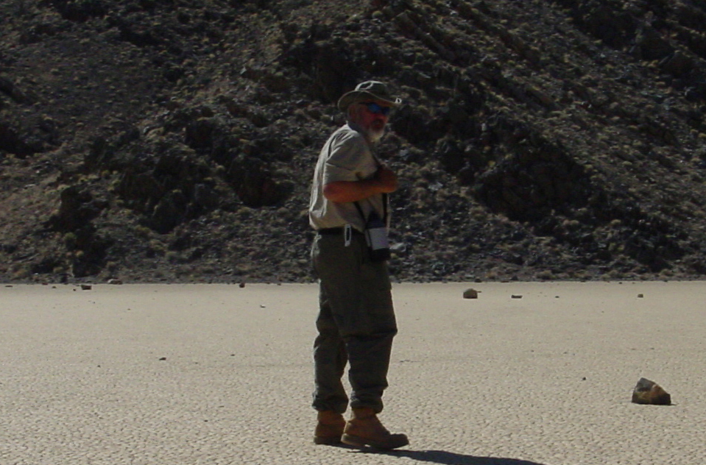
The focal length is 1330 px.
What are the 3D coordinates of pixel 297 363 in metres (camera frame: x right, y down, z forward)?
(-0.44, 1.04, 10.60)

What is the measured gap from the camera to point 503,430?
715 cm

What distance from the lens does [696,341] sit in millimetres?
12519

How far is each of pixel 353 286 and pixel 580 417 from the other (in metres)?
1.70

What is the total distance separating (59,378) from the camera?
951 cm

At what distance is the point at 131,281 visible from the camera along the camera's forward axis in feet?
99.7

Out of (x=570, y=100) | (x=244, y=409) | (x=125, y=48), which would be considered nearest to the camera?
(x=244, y=409)

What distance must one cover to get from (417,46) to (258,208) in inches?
280

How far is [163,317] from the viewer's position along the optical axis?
16609 millimetres

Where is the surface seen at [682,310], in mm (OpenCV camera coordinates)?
(4385, 1035, 17589)

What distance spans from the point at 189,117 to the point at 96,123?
23.8 ft

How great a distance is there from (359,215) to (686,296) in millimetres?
15691

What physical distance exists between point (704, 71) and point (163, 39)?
18.0 metres

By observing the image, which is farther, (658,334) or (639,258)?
(639,258)

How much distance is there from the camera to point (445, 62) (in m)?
35.6

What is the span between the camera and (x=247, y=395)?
8.58 meters

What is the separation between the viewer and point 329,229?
22.7 feet

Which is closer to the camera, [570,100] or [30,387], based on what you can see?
[30,387]

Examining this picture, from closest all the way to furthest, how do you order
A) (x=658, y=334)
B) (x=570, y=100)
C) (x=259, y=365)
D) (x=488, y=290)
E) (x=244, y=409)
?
(x=244, y=409) < (x=259, y=365) < (x=658, y=334) < (x=488, y=290) < (x=570, y=100)

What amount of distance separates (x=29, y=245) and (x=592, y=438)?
28.1 meters

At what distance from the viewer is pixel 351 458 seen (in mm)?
6362

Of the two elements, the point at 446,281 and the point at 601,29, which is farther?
the point at 601,29

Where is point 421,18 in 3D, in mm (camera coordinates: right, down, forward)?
(1928, -6008, 37446)
